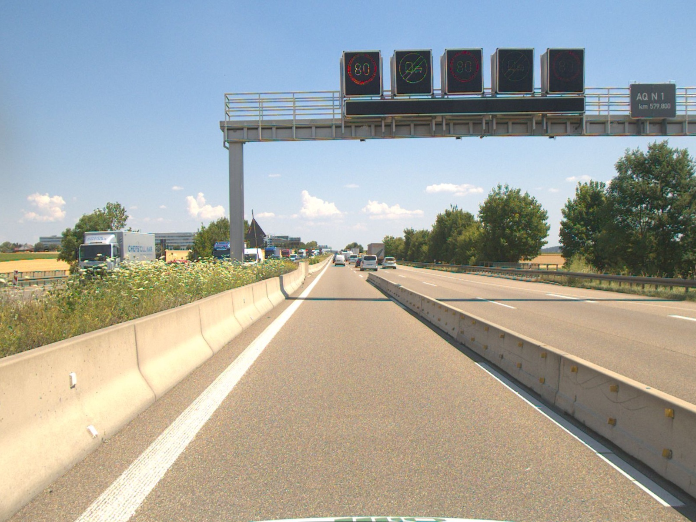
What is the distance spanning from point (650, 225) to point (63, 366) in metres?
57.1

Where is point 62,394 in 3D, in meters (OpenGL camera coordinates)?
(-2.16, -0.96, -5.34)

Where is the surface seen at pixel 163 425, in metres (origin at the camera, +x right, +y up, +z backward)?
(-1.68, -1.43, -6.41)

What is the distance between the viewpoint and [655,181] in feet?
189

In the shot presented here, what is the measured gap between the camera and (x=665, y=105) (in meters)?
26.6

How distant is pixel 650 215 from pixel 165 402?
54447mm

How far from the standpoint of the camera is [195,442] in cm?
591

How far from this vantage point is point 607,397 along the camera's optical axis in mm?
6222

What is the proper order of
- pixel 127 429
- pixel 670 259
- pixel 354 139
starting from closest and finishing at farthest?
pixel 127 429 < pixel 354 139 < pixel 670 259

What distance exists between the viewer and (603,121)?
88.0 feet

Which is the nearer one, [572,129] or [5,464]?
[5,464]

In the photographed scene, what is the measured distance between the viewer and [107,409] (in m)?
6.10

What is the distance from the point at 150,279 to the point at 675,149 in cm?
5456

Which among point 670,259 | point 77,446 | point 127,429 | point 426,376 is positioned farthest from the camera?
point 670,259

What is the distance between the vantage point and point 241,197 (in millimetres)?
26717

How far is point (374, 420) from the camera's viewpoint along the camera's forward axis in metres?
6.66

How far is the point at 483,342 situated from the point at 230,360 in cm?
408

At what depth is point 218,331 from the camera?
12019 millimetres

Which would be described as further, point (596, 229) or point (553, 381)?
point (596, 229)

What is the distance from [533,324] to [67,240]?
7048 cm

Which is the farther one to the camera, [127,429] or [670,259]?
[670,259]

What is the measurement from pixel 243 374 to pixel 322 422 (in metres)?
2.96

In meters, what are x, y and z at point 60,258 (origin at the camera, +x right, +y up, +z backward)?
(-31.37, 0.30, -76.86)
